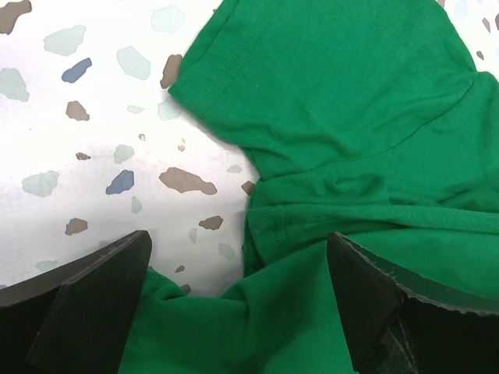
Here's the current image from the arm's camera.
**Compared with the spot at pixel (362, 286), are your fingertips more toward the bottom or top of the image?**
Top

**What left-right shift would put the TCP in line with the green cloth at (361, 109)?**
Right: 79 mm

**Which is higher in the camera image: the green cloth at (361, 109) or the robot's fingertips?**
The green cloth at (361, 109)

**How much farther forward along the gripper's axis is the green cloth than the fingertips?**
Around 91 mm

